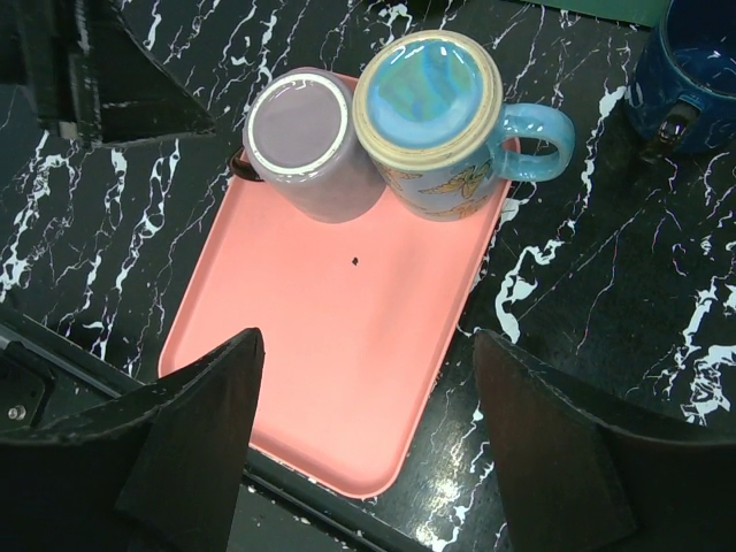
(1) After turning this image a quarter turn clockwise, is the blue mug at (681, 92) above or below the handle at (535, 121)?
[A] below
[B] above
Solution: A
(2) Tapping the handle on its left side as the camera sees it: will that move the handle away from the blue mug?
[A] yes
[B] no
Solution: B
